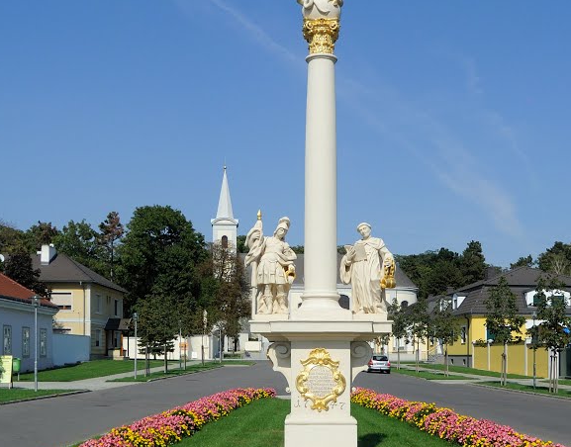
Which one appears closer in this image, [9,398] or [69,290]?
[9,398]

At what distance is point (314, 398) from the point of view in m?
12.1

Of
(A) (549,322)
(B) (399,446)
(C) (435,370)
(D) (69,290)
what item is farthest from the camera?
(D) (69,290)

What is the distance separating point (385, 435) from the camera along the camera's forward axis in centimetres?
1919

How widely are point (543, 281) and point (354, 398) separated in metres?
11.4

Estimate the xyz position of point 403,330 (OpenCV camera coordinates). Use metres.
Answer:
(8.59, 7.79, 66.31)

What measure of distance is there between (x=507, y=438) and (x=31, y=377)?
123 feet

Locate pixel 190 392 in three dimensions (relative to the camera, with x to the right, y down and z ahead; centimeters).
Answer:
(-371, 659, 3622)

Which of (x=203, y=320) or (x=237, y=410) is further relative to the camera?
(x=203, y=320)

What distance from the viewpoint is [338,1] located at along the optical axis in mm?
12655

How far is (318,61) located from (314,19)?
0.63 meters

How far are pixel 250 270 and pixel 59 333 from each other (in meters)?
53.5

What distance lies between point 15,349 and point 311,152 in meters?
41.2

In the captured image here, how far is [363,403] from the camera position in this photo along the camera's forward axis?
2862cm

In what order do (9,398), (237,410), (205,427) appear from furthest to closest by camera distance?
(9,398) → (237,410) → (205,427)

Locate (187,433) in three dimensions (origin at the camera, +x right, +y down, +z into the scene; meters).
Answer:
(-2.03, 4.36, 19.27)

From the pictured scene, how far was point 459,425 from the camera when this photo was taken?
721 inches

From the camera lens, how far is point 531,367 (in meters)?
58.3

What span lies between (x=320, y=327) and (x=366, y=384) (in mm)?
31857

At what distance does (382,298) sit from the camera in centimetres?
1271

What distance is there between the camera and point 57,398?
33.2 meters

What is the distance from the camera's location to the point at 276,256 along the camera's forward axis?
1291 centimetres

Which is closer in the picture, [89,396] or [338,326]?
[338,326]
